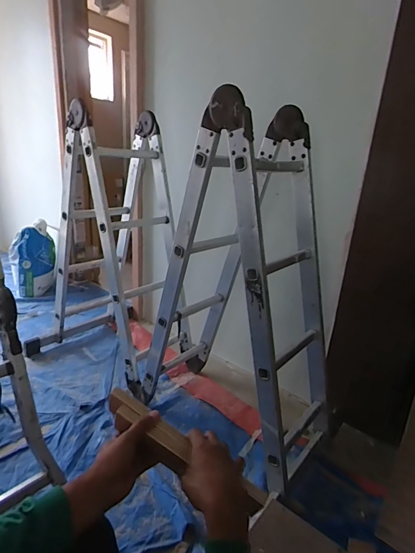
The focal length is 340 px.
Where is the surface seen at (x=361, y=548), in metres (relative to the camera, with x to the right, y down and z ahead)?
(0.369, 0.652, 0.815)

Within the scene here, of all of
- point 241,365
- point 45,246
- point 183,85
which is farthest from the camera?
point 45,246

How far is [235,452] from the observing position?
1.193 m

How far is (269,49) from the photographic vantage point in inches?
59.51

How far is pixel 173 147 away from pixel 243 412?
1398 millimetres

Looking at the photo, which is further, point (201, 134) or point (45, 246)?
point (45, 246)

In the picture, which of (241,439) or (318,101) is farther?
(318,101)

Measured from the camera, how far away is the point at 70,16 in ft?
6.866

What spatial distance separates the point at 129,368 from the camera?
4.518ft

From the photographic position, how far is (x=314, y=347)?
113.6cm

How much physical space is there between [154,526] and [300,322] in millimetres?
704

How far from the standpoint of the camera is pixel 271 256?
4.216 feet

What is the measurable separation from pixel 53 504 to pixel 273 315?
85.8 centimetres

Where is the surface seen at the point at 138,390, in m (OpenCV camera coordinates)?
(-0.279, 0.460, 1.367)

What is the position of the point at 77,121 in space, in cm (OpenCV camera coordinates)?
(-47.1, -56.3, 123.7)

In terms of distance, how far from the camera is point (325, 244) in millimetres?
1249

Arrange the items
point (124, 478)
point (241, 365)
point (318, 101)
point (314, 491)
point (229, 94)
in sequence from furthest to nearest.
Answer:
1. point (241, 365)
2. point (318, 101)
3. point (314, 491)
4. point (229, 94)
5. point (124, 478)

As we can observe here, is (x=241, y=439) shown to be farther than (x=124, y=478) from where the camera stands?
Yes

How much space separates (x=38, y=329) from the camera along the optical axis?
6.257 ft

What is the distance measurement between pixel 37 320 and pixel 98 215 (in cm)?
104.8

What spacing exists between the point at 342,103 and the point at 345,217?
46.7cm

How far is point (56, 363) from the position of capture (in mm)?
1629

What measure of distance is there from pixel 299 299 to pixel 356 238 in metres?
0.751
